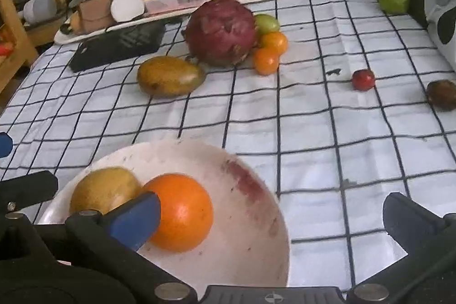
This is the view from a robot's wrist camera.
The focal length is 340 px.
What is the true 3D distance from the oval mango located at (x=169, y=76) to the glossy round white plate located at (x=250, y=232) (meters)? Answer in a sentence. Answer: Measured point to point, the oval mango located at (x=169, y=76) and the glossy round white plate located at (x=250, y=232) are 0.187 meters apart.
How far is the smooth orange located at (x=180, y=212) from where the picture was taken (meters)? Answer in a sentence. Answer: The camera sees the smooth orange located at (x=180, y=212) at a depth of 0.195 meters.
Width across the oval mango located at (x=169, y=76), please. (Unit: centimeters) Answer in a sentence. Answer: From the image, the width of the oval mango located at (x=169, y=76) is estimated at 4.5 centimeters.
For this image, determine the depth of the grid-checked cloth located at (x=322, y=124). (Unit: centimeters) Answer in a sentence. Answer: Looking through the camera, the grid-checked cloth located at (x=322, y=124) is about 29.2 centimeters away.
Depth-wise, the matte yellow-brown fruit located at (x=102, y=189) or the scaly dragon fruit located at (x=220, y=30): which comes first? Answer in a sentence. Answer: In this photo, of the matte yellow-brown fruit located at (x=102, y=189) and the scaly dragon fruit located at (x=220, y=30), the one closer to the camera is the matte yellow-brown fruit.
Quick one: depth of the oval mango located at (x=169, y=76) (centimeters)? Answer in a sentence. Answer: The oval mango located at (x=169, y=76) is at a depth of 33.3 centimeters.
